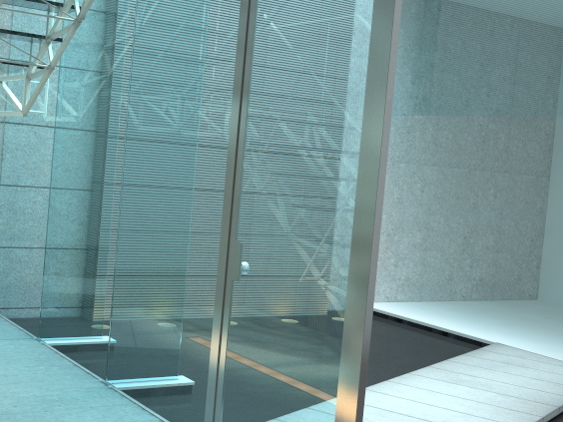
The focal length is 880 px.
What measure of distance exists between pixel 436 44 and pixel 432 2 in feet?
1.12

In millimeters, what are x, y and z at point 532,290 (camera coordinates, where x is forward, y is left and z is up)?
(8692, -2443, -777)

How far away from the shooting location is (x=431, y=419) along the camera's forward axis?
4.06m

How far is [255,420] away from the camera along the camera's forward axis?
10.1ft

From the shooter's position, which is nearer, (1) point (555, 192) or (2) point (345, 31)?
(2) point (345, 31)

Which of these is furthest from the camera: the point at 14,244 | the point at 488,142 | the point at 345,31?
the point at 488,142

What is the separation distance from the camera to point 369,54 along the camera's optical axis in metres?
2.65

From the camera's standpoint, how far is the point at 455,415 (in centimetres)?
417

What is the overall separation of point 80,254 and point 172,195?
3.33 ft

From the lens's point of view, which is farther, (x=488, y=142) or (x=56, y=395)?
(x=488, y=142)

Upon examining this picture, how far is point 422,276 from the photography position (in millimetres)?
7846

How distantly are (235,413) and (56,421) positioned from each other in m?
0.81

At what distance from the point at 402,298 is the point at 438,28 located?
2.37 m

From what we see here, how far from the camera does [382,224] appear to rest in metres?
7.53

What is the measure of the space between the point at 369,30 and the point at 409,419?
2047 millimetres

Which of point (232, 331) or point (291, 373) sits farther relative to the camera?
point (232, 331)

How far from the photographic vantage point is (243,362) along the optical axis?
3156mm

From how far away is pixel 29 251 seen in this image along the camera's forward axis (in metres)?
5.09

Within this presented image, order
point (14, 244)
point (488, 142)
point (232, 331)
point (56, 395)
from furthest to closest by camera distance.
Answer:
point (488, 142)
point (14, 244)
point (56, 395)
point (232, 331)

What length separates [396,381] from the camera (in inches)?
187

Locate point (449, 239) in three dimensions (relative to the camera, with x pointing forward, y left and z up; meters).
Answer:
(8.00, -1.51, -0.26)

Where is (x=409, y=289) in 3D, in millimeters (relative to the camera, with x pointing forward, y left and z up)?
(7773, -1120, -689)

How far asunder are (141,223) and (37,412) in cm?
90
